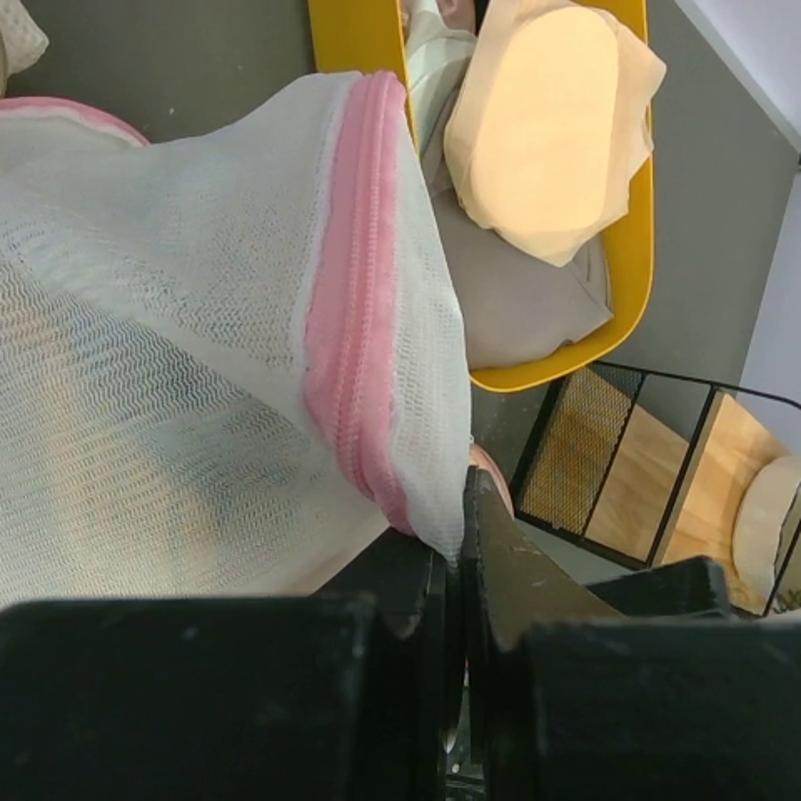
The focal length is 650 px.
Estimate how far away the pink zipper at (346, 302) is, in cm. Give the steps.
Actual size ≈ 1.2 cm
Opposite edges: (313, 302), (395, 302)
Size in pixels = 395 − 313 = 82 px
Distance from the camera = focal length × actual size / size in pixels = 650 × 1.2 / 82 = 9.5 cm
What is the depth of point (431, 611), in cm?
7.3
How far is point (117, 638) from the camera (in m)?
0.03
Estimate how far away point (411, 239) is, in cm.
10.6
